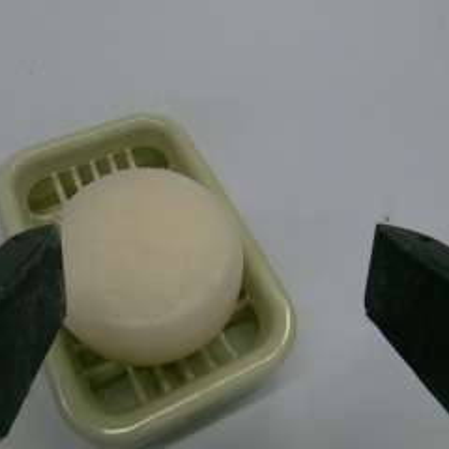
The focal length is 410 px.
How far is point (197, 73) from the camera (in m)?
0.244
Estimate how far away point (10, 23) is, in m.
0.261
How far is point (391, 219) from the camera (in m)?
0.198
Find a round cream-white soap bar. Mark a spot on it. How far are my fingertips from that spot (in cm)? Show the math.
Where the fingertips would meet: pixel (206, 251), depth ≈ 11.4 cm
Round cream-white soap bar: pixel (150, 240), depth ≈ 13.8 cm
Ahead = object depth - fingertip depth = 13.8 - 11.4 = 2.4 cm
Right of the fingertips ≈ -1.7 cm
Down from the fingertips ≈ -0.2 cm
Total distance = √(ahead² + right² + down²) = √(2.4² + (-1.7)² + (-0.2)²) = 2.9 cm
